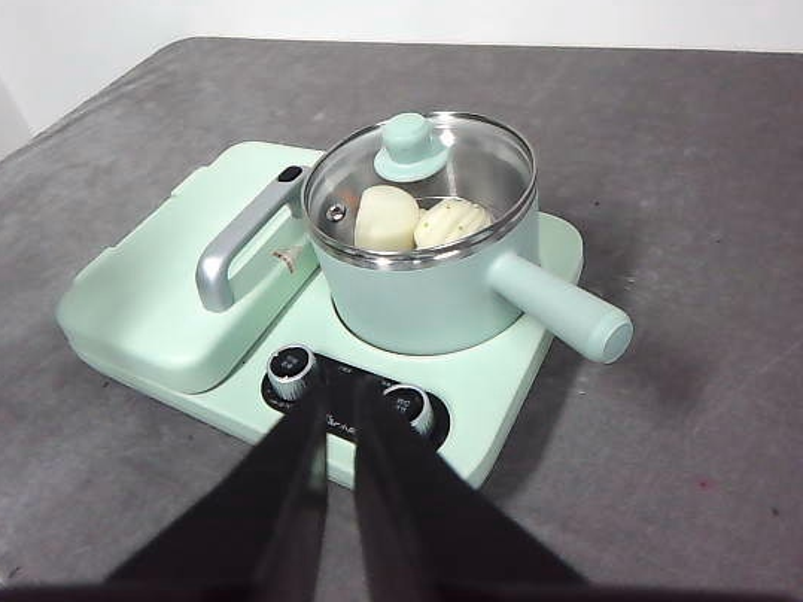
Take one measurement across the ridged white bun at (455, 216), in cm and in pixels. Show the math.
Actual span ~ 4.8 cm
Edges: (414, 236), (481, 205)
Span in the image = sqrt((481 - 414)**2 + (236 - 205)**2) = 74 px
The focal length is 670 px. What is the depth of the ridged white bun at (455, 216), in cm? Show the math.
Distance = focal length * actual span / span in the image = 670 * 4.8 / 74 = 43.5 cm
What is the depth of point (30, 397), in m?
0.582
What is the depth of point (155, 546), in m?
0.073
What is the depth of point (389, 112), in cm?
80.9
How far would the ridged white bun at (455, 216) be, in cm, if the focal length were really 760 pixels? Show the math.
Distance = focal length * actual span / span in the image = 760 * 4.8 / 74 = 49.3 cm
